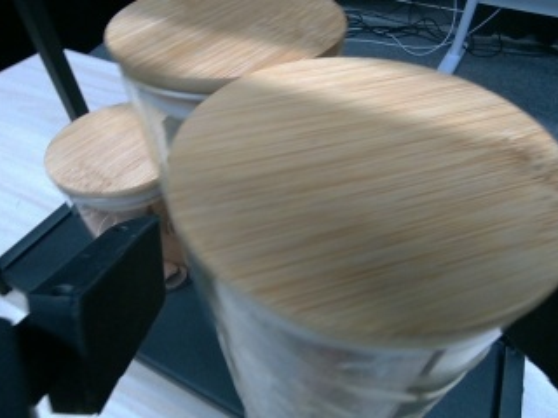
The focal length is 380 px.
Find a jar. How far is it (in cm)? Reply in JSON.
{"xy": [100, 168], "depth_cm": 16.2}
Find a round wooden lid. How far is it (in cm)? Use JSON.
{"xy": [183, 44], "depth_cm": 9.6}
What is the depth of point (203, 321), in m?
0.210
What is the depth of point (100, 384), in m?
0.066
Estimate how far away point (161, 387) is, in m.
0.203
